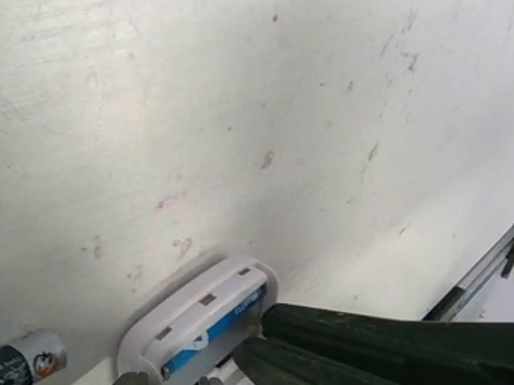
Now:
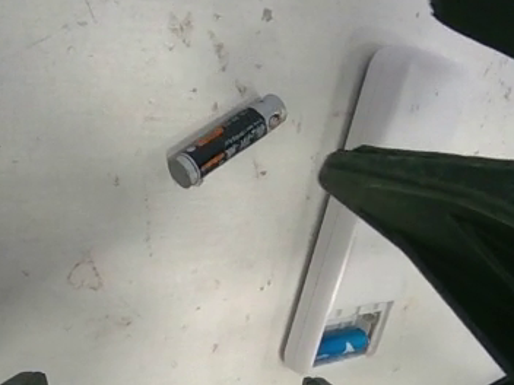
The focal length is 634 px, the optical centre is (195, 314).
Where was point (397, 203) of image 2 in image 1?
moved
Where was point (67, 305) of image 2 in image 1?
out of view
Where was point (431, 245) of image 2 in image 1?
moved
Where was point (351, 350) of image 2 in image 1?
out of view
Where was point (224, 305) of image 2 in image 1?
out of view
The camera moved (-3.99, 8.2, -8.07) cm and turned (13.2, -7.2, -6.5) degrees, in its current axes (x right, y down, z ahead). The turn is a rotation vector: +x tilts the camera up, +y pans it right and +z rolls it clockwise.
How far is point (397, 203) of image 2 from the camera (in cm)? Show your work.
Same point in image 1: it moved, so can't triangulate
Estimated depth ≈ 14.1 cm
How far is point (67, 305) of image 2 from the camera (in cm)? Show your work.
Same point in image 1: out of view, so can't triangulate
Estimated depth ≈ 18.5 cm
